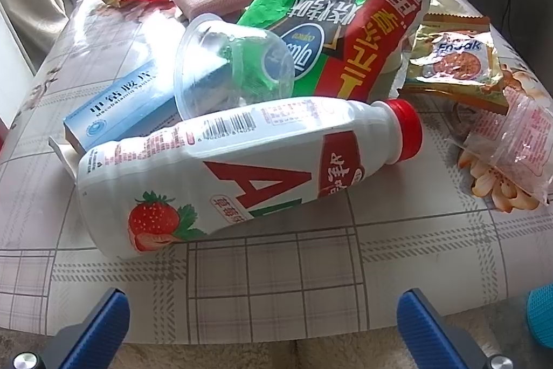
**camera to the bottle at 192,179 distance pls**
approximately 15.5 centimeters

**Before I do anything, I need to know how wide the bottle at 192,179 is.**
approximately 5.7 centimeters

